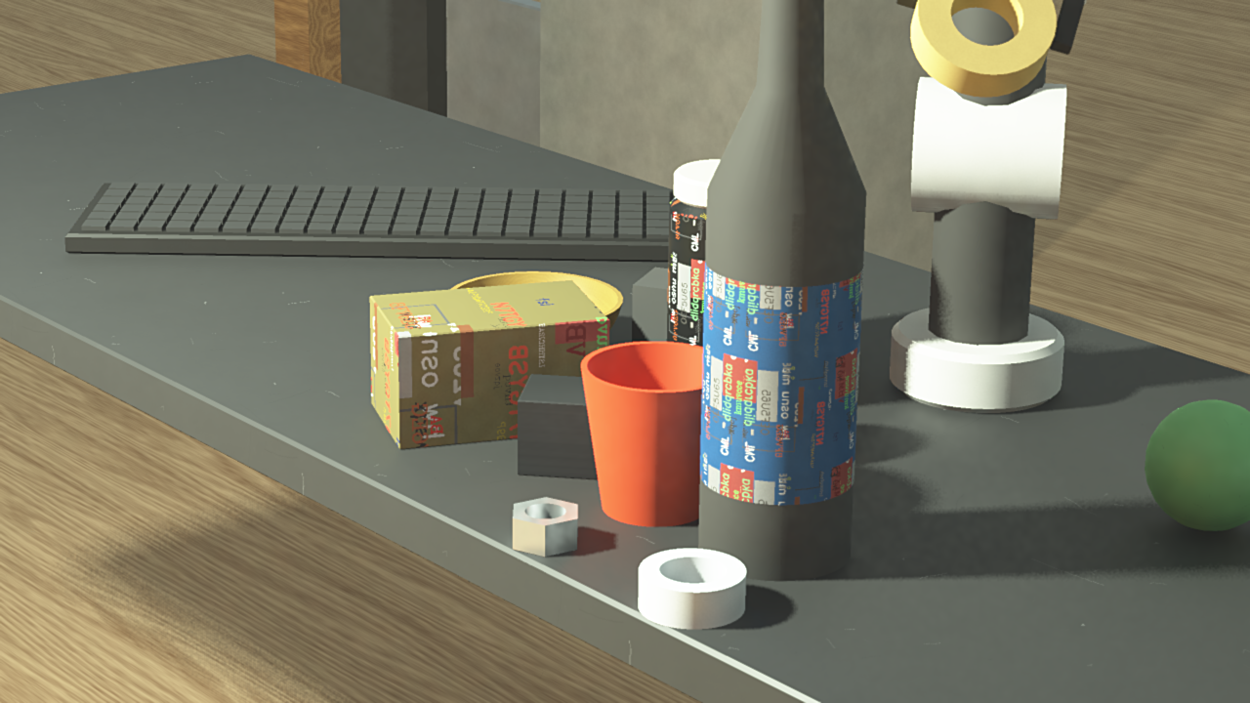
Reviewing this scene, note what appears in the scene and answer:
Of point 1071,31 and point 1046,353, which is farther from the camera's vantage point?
point 1046,353

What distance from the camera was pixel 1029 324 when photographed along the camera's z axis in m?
1.560

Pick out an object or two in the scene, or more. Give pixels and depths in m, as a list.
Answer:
- cube [555, 429]: 1.408 m
- ball [1202, 465]: 1.323 m

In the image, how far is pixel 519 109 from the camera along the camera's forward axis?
458.2cm

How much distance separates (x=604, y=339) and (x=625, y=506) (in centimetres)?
14.1

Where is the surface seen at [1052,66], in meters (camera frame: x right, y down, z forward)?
(0.888, -0.592, 5.536)

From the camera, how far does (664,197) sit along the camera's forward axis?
1874mm

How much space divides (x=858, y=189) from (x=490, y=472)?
0.938ft

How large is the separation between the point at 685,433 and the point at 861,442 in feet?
0.564

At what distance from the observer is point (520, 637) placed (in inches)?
113.84

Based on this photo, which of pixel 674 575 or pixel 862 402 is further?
pixel 862 402

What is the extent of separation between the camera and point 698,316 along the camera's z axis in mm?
1486

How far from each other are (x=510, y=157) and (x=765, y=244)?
81.8 centimetres

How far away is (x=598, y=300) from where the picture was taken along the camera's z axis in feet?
5.326

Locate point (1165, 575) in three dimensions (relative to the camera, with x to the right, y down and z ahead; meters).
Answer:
(0.265, 0.110, 1.306)

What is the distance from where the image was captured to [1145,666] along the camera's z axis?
120.9cm

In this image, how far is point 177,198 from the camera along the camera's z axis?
1.855 m

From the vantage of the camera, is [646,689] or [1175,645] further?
[646,689]
